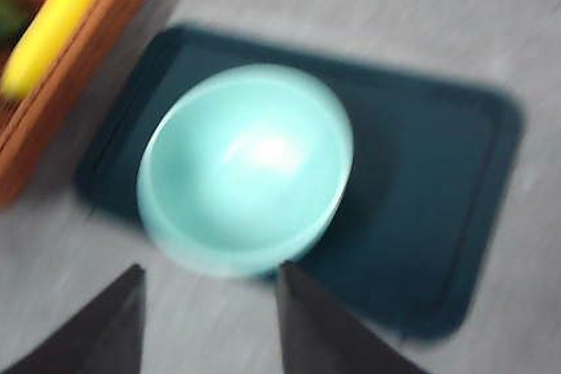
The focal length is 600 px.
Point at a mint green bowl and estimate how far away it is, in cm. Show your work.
Pixel: (246, 167)
Edges: (151, 138), (339, 201)
Apparent size = sqrt((339 - 151)^2 + (201 - 138)^2) = 198 px
Real size ≈ 11.8 cm
Depth = focal length * real size / apparent size = 600 * 11.8 / 198 = 35.8 cm
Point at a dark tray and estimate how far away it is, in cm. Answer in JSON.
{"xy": [399, 253], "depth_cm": 34.4}
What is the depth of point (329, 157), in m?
0.356
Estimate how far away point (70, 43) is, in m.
0.414
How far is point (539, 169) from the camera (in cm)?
35.0
